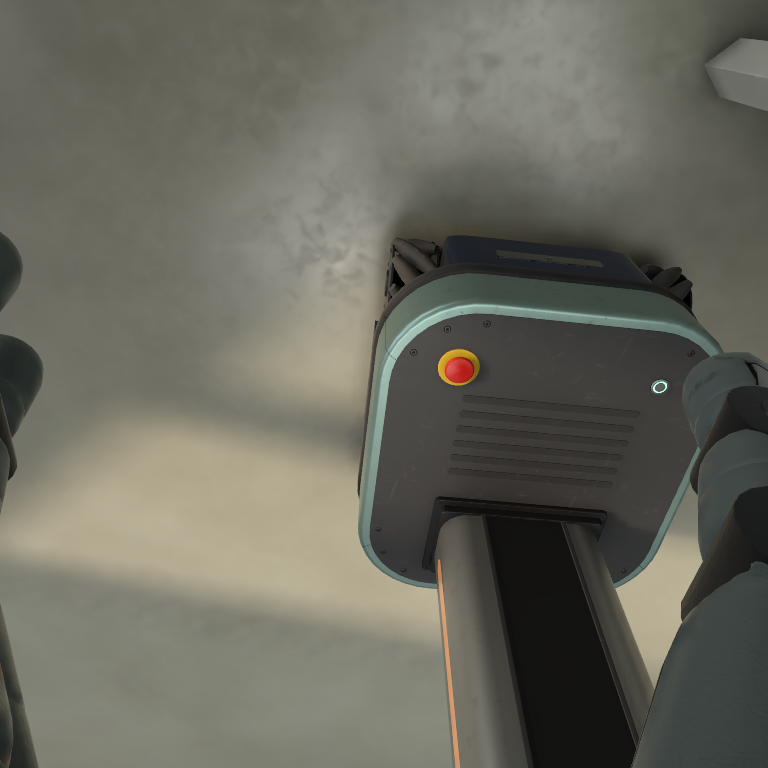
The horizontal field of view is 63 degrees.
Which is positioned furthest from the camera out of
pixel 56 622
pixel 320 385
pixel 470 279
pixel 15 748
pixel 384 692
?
pixel 384 692

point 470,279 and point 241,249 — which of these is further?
point 241,249

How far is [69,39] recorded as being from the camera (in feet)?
2.516

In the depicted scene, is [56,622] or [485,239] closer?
[485,239]

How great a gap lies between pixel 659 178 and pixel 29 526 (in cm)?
123.0

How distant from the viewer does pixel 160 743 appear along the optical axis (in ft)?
5.194

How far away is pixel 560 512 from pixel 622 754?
0.307 m

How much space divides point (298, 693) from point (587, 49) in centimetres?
140.6

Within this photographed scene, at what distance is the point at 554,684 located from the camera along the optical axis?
617 mm

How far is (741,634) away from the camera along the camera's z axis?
0.066 meters

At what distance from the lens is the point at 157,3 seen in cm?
74.7

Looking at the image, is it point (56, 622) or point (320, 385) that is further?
point (56, 622)

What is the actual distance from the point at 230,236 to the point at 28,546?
0.778 metres

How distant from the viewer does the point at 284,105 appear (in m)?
0.805

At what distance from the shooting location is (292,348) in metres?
0.990

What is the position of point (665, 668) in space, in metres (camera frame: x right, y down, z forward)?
(0.031, 0.032, 0.070)

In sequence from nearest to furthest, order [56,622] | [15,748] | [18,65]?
[15,748], [18,65], [56,622]

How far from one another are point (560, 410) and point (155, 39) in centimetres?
66.6

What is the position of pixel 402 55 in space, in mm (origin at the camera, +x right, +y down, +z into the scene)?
(23, -405, 775)

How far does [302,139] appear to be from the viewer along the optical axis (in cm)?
82.7

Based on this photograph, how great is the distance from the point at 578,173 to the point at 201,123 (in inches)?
19.83

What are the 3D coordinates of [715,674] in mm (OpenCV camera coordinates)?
(33, 29, 62)

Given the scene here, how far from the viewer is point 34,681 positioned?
4.754 feet
